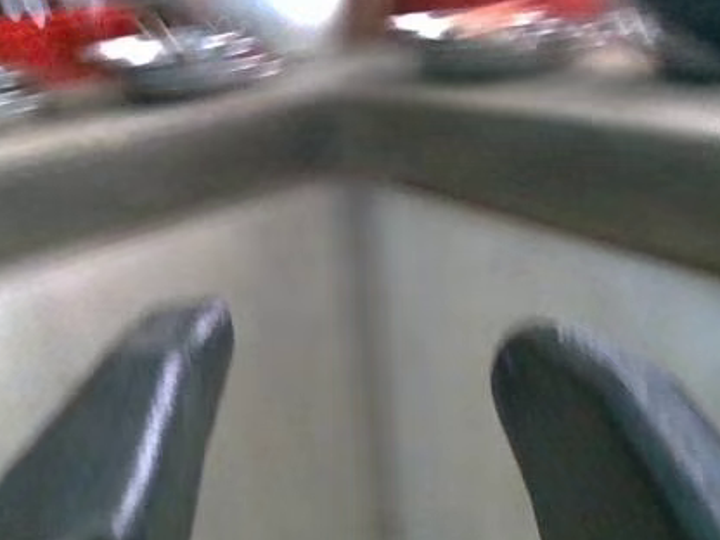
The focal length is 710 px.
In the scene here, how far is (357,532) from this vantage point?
835 millimetres

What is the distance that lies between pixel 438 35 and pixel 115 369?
54.7 cm

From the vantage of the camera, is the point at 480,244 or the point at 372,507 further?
the point at 372,507

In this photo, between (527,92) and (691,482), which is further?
(527,92)

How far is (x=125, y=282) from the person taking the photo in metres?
0.563

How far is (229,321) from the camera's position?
102 mm

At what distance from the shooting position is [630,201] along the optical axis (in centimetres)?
43.3

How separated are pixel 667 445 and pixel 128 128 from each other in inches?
21.77

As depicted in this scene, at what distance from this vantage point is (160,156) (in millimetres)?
556

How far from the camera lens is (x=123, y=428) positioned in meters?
0.066

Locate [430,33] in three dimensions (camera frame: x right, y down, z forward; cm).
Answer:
(5.7, -19.6, 58.4)

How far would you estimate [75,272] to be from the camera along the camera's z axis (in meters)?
0.536

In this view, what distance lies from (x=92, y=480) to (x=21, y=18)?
0.853 meters

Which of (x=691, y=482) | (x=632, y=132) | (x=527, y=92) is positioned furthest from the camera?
(x=527, y=92)

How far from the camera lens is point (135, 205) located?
0.553 meters

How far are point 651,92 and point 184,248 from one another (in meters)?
0.375

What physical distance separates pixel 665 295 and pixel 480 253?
156mm

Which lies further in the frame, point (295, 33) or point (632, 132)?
point (295, 33)

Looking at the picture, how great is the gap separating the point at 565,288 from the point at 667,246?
104 millimetres

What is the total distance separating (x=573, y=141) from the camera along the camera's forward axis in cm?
44.8

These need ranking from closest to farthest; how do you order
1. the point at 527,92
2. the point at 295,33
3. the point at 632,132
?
the point at 632,132 → the point at 527,92 → the point at 295,33

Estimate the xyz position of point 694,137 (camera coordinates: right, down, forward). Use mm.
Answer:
(181, -72, 392)

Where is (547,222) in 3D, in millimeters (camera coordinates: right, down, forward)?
(127, -33, 489)
